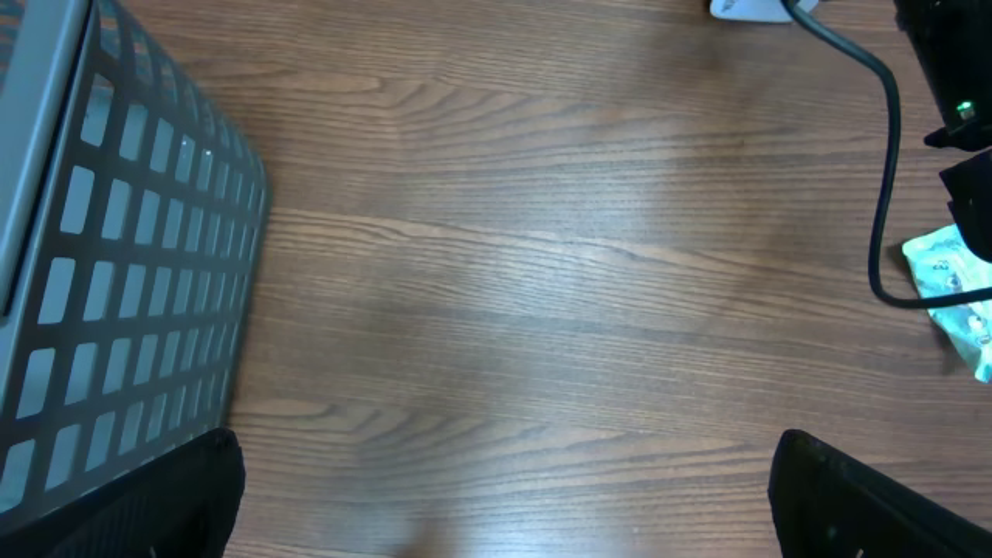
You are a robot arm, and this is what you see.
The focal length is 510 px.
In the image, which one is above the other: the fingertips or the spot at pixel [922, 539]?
the fingertips

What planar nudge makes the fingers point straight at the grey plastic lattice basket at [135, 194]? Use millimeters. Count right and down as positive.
[-167, -6]

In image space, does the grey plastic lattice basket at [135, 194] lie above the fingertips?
yes

